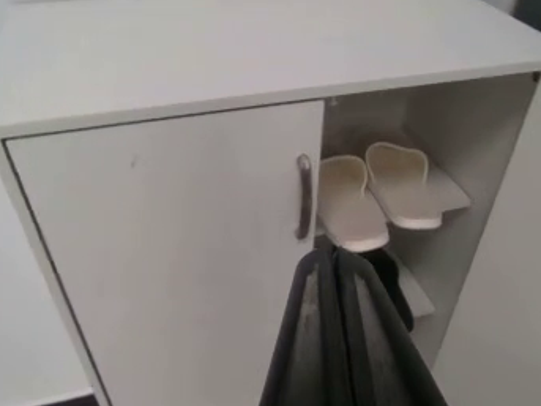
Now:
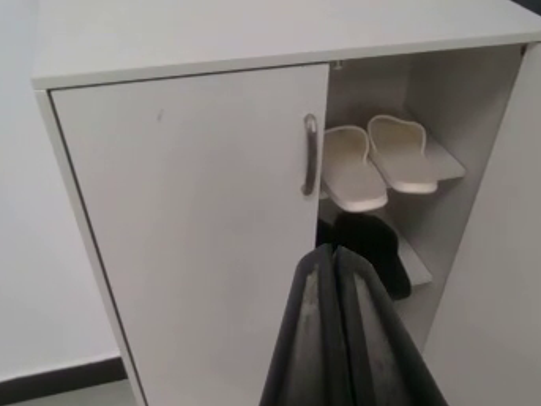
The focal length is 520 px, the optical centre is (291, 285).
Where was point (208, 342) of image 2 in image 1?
[197, 390]
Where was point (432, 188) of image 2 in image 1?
[437, 223]
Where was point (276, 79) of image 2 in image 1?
[265, 118]
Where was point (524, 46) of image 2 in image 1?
[538, 73]
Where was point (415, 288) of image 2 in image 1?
[418, 320]
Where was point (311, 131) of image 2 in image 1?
[305, 170]
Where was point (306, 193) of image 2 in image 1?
[300, 237]
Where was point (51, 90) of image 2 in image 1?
[6, 140]
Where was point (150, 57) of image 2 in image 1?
[120, 98]
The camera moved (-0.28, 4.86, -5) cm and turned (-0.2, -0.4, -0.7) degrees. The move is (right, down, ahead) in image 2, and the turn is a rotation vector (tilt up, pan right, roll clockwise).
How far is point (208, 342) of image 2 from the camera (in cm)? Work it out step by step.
Same point in image 1: (197, 390)
Lens distortion: small
Corrected for the turn = (197, 390) rotated by (0.2, 0.4, 0.7) degrees = (200, 387)
Shift in y = 387 - 342 = 45 px
Pixels from centre = 387 - 285 = 102 px
Depth = (focal length · move down - pixels from centre · move ahead) / shift = (520 · 4.86 - 102 · (-5)) / 45 = (2527.2 - (-510)) / 45 = 3037.2 / 45 = 67.5 cm
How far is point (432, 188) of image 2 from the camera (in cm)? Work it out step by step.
Same point in image 1: (437, 223)
Lens distortion: small
Corrected for the turn = (437, 223) rotated by (0.2, 0.4, 0.7) degrees = (442, 223)
Shift in y = 223 - 188 = 35 px
Pixels from centre = 223 - 285 = -62 px
Depth = (focal length · move down - pixels from centre · move ahead) / shift = (520 · 4.86 - (-62) · (-5)) / 35 = (2527.2 - 310) / 35 = 2217.2 / 35 = 63.3 cm
